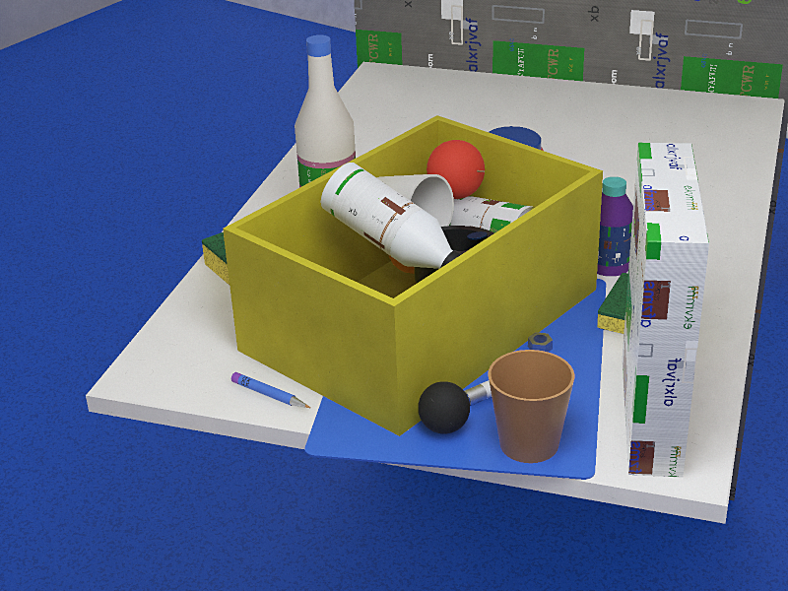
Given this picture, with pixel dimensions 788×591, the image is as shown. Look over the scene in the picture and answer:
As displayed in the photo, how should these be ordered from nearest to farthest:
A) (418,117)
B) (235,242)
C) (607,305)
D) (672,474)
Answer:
(672,474)
(235,242)
(607,305)
(418,117)

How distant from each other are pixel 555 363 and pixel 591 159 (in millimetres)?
665

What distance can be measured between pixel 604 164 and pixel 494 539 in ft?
2.92

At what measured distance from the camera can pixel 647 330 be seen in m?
1.25

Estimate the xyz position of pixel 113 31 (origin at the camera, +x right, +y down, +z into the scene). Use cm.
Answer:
(-105.9, -99.9, 489.1)

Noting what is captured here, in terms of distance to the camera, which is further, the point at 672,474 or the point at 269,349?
the point at 269,349

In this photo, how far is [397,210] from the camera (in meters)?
1.46

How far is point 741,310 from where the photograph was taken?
160.2cm

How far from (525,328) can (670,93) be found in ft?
2.55

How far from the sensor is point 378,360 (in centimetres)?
137.9

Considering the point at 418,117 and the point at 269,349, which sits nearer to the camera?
the point at 269,349

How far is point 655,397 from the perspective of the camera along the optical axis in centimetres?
129.3

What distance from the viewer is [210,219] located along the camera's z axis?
11.920ft

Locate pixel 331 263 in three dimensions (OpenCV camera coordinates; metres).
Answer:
(-0.079, -0.040, 1.626)

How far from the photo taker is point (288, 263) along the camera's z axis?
1415mm

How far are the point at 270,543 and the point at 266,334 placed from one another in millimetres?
1118

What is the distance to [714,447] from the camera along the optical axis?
4.540 feet
